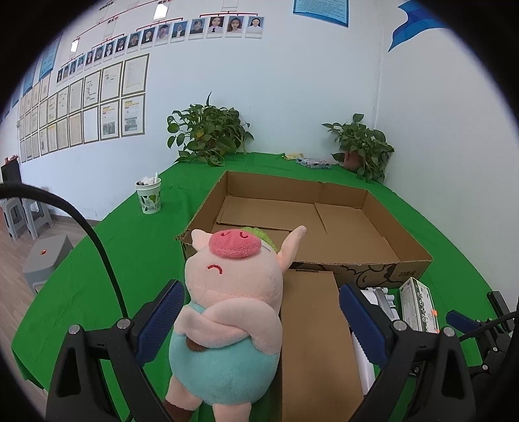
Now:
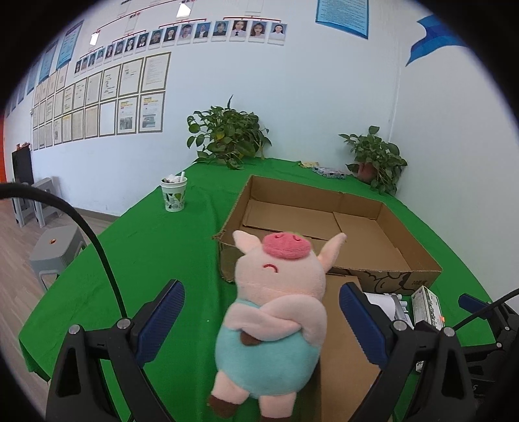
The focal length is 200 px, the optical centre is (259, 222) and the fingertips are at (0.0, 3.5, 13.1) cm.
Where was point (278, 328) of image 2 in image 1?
[220, 335]
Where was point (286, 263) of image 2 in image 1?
[232, 262]
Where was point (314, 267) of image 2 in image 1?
[264, 266]
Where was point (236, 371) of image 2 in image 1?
[186, 377]
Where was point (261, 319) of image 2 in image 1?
[201, 325]
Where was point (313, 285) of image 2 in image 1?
[262, 287]
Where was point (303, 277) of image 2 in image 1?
[250, 278]
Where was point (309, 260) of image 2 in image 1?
[259, 258]
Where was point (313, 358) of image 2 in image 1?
[267, 367]
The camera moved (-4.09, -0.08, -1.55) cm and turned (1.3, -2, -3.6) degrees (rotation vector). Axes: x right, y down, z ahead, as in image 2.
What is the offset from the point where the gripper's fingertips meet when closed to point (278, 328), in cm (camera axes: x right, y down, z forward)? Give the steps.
In image 1: (220, 335)
Lens distortion: too large to triangulate
Estimated depth: about 14.0 cm
Right of the camera: about 1.5 cm
Down from the camera: about 8.3 cm
Offset = (right, down, depth) - fingertips = (1.5, 8.3, 14.0) - (0.0, 3.5, 13.1) = (1.5, 4.8, 0.9) cm
Between the fingers? no
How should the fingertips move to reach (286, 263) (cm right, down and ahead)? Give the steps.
In image 1: (232, 262)
Lens distortion: small
With the camera's turn undone = (232, 262) rotated by (-1.3, 2, 3.6) degrees = (236, 265)
Parallax in x = 236 - 286 = -50 px
Pixels from centre = 236 - 259 = -23 px
Depth = (focal length * move right - pixels from centre * move ahead) / parallax = (200 * (-4.09) - (-23) * (-1.55)) / (-50) = (-818 - 35.65) / (-50) = -853.65 / (-50) = 17.1 cm
Right of the camera = (x - centre x) * depth / focal length = (286 - 259) * 17.1 / 200 = 2.3 cm
Down from the camera = (y - centre y) * depth / focal length = (263 - 222) * 17.1 / 200 = 3.5 cm
Offset = (right, down, depth) - fingertips = (2.3, 3.5, 17.1) - (0.0, 3.5, 13.1) = (2.3, 0.0, 4.0) cm
Between the fingers? no
